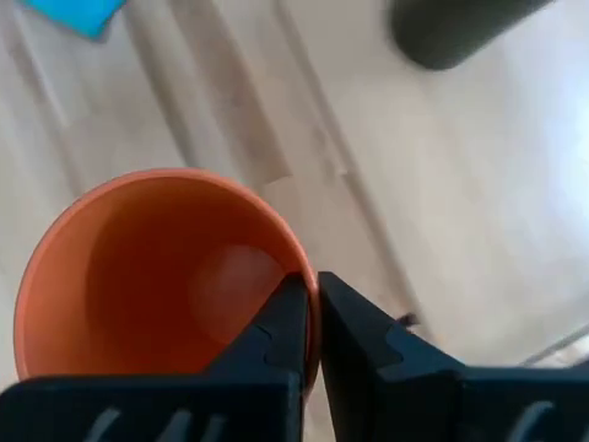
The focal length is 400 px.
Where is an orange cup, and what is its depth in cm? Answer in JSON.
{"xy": [161, 263], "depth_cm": 14.0}
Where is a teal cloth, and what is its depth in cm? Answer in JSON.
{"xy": [90, 19], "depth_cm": 36.0}
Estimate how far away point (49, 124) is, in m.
0.357
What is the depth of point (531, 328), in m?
0.394
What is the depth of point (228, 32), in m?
0.381
